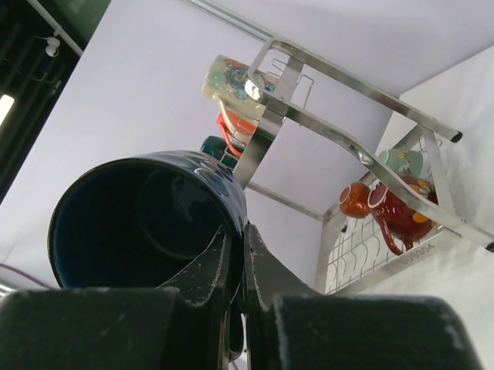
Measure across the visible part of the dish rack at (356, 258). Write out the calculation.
Real span ≈ 41.0 cm
Edge pixels: (314, 54), (389, 276)
Span in the image = √((389 − 314)² + (276 − 54)²) = 234 px
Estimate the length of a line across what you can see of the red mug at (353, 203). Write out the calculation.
Real span ≈ 7.6 cm
Edge pixels: (353, 216), (355, 182)
Span in the image = √((355 − 353)² + (216 − 182)²) = 34 px
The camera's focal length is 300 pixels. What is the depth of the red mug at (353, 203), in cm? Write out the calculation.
Distance = focal length × real span ÷ span in the image = 300 × 7.6 ÷ 34 = 67.1 cm
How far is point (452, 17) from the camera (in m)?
0.61
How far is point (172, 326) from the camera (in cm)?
3.1
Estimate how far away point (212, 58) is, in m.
0.93
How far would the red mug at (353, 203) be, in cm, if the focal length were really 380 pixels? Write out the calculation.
Distance = focal length × real span ÷ span in the image = 380 × 7.6 ÷ 34 = 84.9 cm
